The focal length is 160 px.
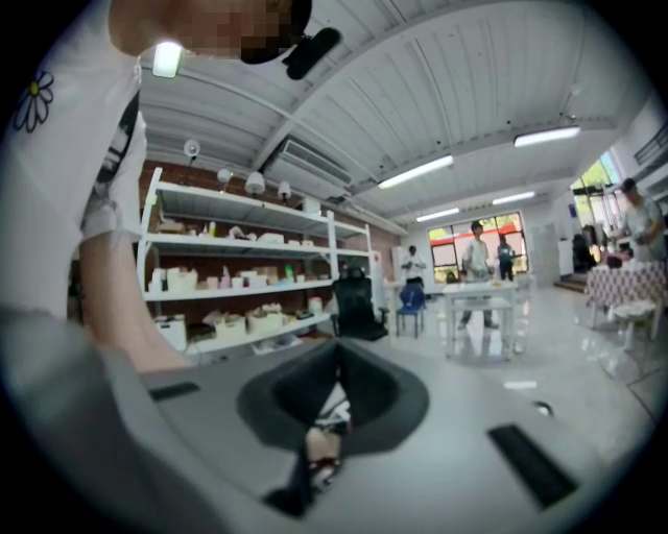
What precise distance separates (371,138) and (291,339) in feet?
9.026

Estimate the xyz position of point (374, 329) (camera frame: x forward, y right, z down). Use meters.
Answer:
(1.660, 0.401, 0.749)

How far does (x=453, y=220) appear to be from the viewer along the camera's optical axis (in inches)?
190.66

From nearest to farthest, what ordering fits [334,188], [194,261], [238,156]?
[194,261], [238,156], [334,188]

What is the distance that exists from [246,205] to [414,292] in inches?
106.17

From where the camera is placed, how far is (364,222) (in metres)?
4.255

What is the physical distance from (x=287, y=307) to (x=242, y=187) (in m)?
1.913

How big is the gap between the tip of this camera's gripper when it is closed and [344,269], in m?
1.970

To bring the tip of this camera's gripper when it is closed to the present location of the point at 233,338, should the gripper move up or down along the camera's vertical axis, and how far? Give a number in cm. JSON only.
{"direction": "down", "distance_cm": 58.7}

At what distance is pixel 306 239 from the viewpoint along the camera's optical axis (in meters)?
2.465

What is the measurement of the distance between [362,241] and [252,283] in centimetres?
313.2

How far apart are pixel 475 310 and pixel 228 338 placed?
253.6cm

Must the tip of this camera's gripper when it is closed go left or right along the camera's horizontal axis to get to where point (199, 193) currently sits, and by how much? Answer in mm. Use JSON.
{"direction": "left", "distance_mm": 1167}

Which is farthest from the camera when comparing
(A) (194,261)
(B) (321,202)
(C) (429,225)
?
(C) (429,225)

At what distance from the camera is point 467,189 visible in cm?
310.2

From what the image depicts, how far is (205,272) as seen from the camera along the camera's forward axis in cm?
151.2

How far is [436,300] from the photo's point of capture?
4.587m

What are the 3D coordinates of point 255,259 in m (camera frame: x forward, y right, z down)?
(1.976, -1.125, -0.045)

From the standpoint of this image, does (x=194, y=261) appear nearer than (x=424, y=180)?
Yes

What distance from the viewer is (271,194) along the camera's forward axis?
2.282m

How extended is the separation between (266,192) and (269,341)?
2.122 m

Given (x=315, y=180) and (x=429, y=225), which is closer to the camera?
(x=315, y=180)

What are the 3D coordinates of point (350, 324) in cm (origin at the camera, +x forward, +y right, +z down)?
(186.7, 14.6, 77.6)

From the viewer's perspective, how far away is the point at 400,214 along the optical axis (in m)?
4.402

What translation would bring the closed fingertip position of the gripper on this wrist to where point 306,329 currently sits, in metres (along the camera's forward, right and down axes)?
(2.068, -0.464, 0.926)

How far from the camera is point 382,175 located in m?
2.716

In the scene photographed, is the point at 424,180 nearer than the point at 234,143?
No
